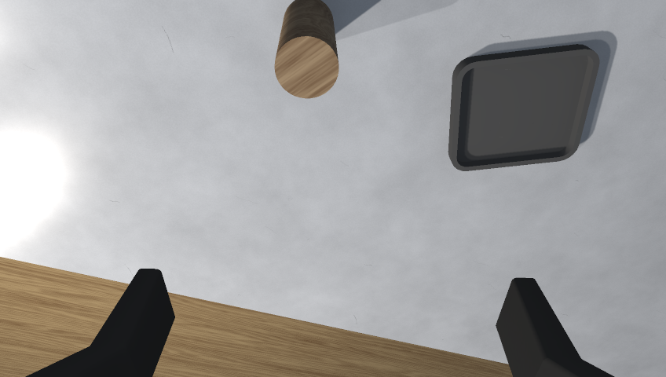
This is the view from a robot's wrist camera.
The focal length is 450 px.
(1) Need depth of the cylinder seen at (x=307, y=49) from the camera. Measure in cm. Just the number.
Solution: 21.7
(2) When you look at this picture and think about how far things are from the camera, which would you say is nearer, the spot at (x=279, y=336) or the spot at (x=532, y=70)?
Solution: spot at (x=532, y=70)
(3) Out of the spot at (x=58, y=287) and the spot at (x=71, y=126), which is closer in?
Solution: spot at (x=71, y=126)
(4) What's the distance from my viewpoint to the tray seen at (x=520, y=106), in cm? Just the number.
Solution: 32.2
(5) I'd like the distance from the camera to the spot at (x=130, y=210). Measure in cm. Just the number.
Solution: 37.0
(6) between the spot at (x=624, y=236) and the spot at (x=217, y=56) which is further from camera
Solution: spot at (x=624, y=236)
